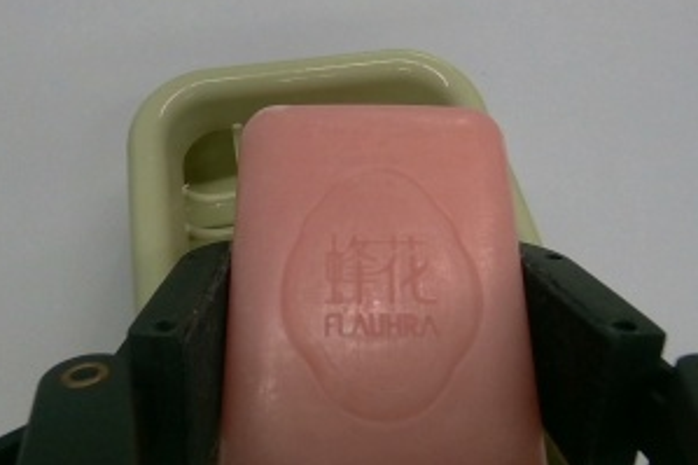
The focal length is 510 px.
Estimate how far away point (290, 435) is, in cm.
6.9
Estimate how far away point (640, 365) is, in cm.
6.7
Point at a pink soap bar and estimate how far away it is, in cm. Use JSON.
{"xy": [381, 428], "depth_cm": 6.9}
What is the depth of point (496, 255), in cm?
7.8
